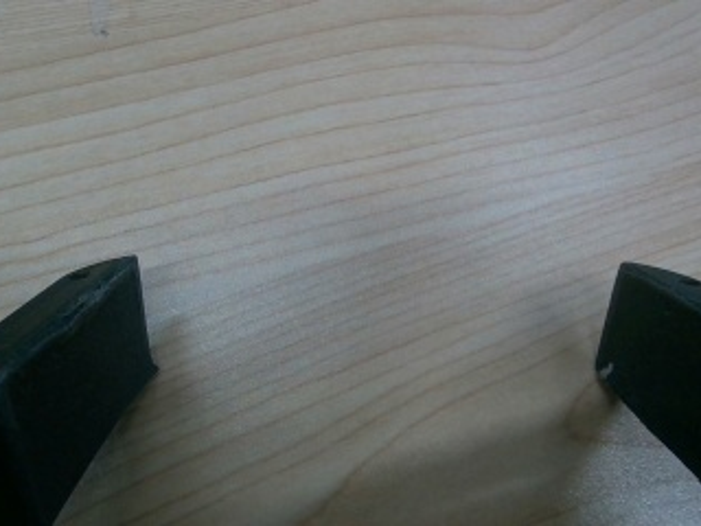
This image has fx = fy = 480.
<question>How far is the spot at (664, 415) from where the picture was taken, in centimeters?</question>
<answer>7.6</answer>
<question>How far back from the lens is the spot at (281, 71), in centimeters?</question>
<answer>12.9</answer>
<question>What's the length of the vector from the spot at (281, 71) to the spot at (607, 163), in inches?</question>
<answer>3.5</answer>
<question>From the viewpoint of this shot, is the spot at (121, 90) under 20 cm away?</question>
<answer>yes</answer>
